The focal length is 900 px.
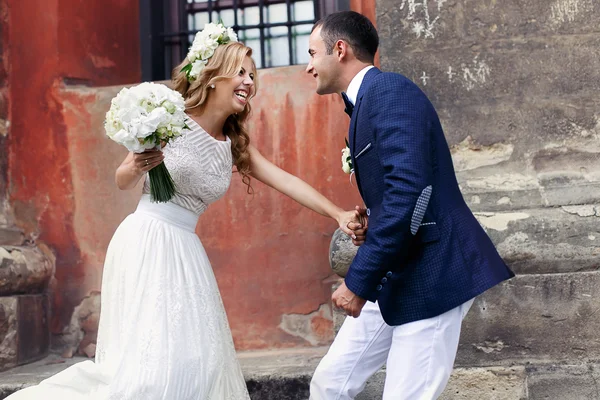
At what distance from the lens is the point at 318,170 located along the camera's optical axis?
5578 millimetres

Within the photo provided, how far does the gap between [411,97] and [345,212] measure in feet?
3.51

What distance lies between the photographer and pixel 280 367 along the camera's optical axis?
4.94 metres

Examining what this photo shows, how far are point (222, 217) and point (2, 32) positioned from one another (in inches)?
76.8

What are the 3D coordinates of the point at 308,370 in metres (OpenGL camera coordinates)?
(0.05, -0.91, -4.80)

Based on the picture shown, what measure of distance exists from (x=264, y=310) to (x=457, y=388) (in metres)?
1.61

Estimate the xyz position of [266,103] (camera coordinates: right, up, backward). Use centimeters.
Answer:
(-21, 61, -571)

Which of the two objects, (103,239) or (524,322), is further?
(103,239)

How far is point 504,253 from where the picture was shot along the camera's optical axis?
4395mm

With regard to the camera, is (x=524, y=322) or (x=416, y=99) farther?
(x=524, y=322)

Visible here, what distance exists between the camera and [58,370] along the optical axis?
17.8ft

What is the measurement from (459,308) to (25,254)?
3.46m

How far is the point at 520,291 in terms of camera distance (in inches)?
171

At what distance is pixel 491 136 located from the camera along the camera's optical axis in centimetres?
464

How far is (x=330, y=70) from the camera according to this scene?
348cm

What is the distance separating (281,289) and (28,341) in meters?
1.62

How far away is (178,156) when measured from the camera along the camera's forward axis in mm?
4090

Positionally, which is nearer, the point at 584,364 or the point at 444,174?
the point at 444,174

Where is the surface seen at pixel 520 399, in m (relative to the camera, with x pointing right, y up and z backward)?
(1.06, -0.95, -4.30)

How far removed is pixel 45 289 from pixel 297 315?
1.68m

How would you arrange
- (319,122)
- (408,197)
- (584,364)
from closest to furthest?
(408,197), (584,364), (319,122)

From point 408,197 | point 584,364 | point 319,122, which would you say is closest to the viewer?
point 408,197

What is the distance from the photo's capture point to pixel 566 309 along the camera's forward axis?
4.32 metres
